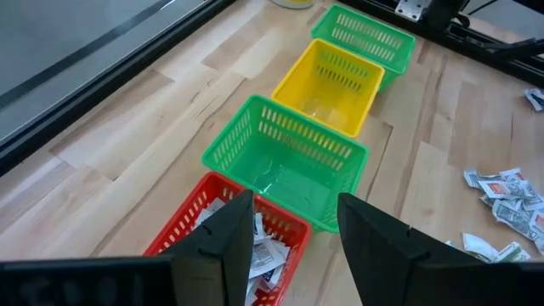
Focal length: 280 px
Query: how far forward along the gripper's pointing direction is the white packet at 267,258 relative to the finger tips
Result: ~3.9 inches.
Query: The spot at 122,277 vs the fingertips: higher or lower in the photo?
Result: Lower.
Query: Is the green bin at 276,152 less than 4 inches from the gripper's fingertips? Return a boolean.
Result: False
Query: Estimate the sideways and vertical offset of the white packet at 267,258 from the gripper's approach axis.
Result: Left by 0.7 inches and down by 4.4 inches.
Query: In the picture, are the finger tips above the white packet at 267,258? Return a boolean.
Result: True.
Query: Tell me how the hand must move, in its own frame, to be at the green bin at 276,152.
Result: Left by 0.3 inches, down by 2.5 inches and forward by 9.4 inches.
